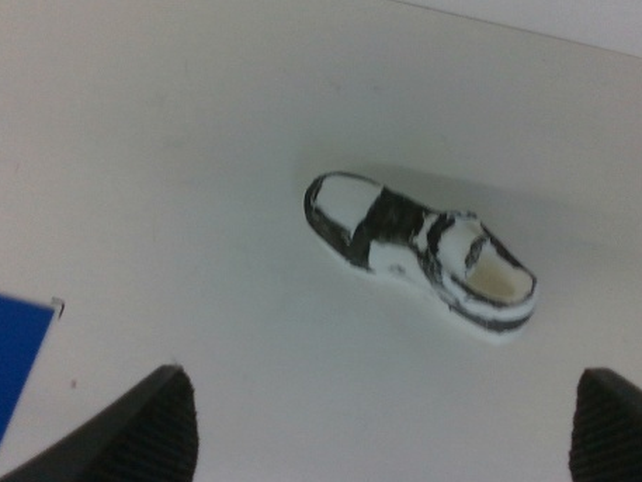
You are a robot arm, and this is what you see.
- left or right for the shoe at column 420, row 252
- From what I can see, right.
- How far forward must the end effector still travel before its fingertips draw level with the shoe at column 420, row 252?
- 10.1 inches or so.
